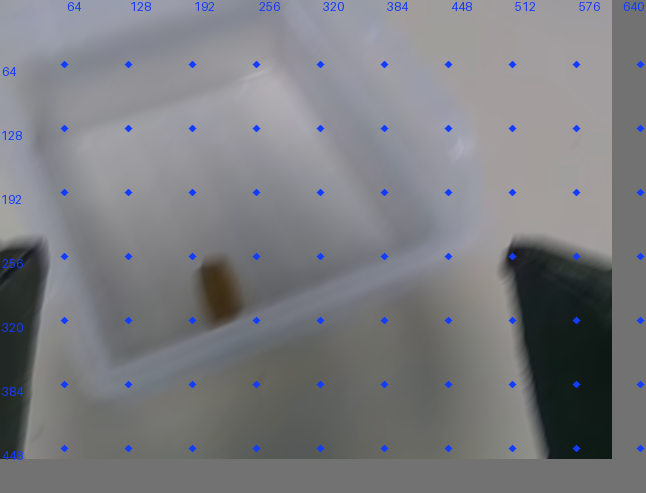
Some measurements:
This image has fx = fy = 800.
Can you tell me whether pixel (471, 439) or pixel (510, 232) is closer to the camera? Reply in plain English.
Going with pixel (471, 439).

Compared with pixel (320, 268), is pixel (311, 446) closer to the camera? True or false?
true

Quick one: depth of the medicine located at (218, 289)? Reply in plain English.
0.202 m from the camera.

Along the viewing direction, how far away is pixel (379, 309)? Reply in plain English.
The camera is 0.207 m from pixel (379, 309).

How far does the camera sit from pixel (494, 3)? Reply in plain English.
I'd say 0.285 m.

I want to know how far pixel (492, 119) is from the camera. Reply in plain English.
Approximately 0.248 m.

